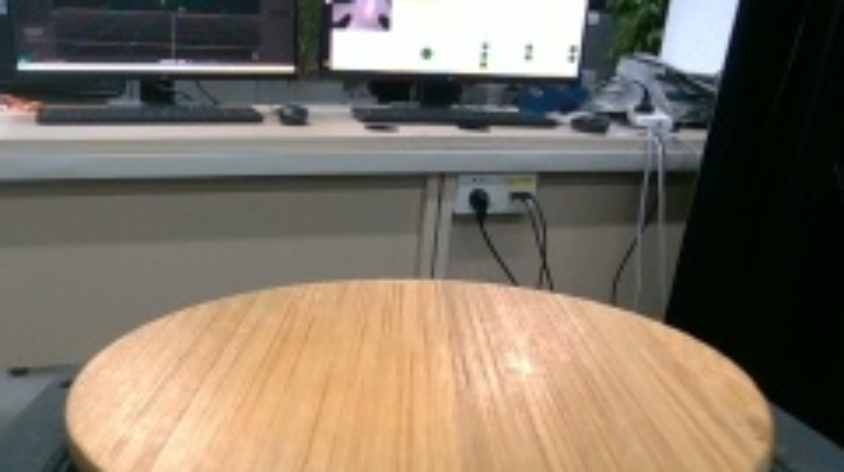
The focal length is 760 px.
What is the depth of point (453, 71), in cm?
169.0
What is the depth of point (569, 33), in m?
1.68
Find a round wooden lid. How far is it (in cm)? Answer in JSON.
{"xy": [390, 442], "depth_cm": 7.1}
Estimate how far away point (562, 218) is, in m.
1.51
